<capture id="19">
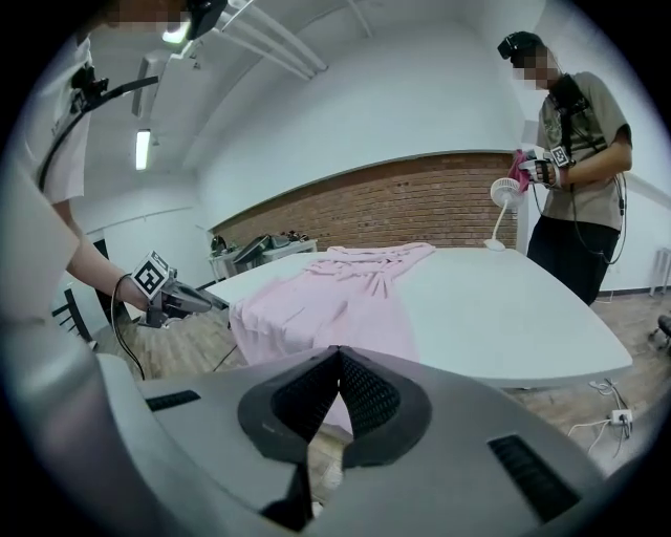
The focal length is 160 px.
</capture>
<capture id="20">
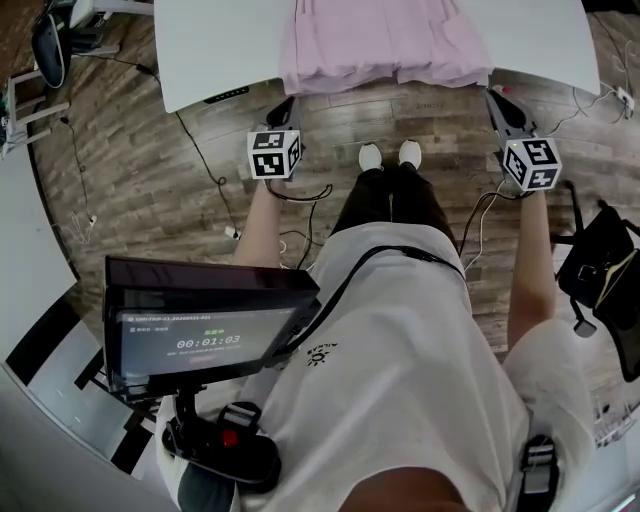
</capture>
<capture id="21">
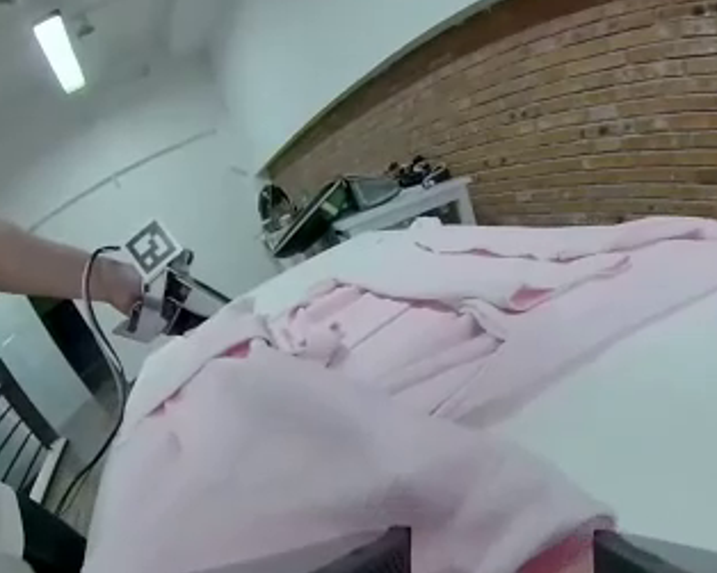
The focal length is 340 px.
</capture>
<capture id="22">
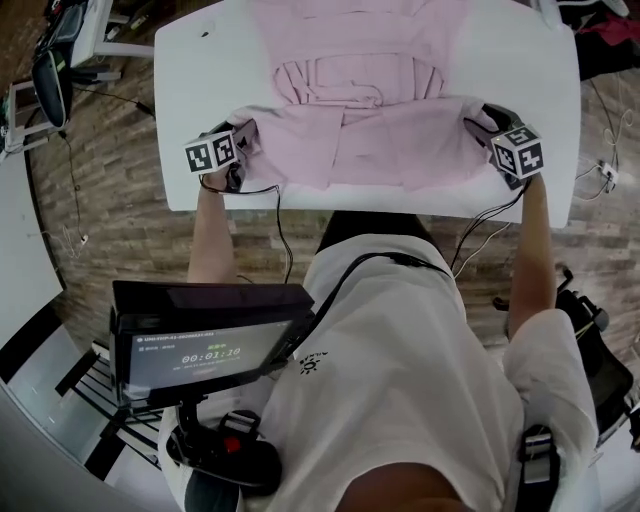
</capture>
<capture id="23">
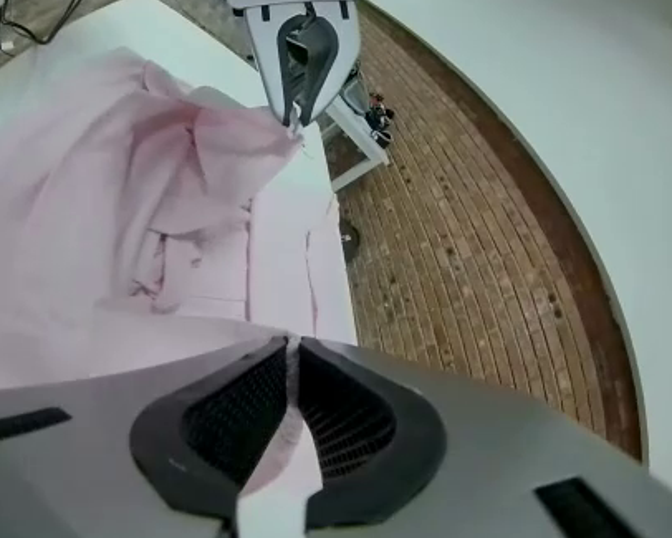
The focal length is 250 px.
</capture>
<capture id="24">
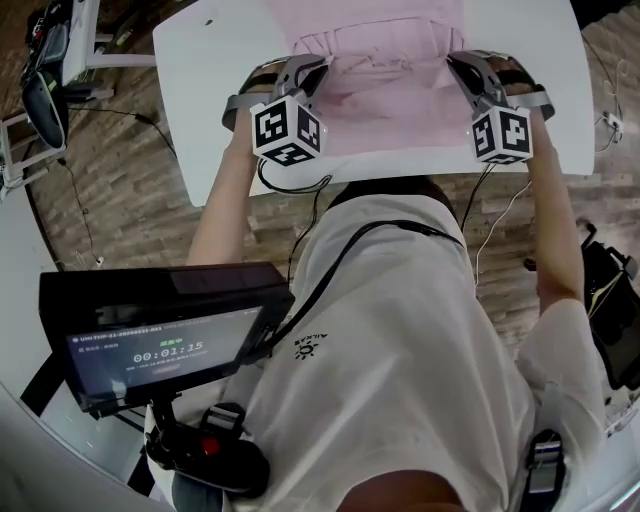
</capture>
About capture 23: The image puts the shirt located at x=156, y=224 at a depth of 19 centimetres.
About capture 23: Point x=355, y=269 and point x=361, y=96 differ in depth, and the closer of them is point x=361, y=96.
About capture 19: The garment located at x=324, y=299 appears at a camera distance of 33 centimetres.
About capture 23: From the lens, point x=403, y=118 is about 155 centimetres away.
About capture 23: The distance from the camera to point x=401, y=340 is 134 centimetres.
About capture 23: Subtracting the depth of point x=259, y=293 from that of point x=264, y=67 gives -14 centimetres.
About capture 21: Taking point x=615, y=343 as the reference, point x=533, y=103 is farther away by 109 centimetres.
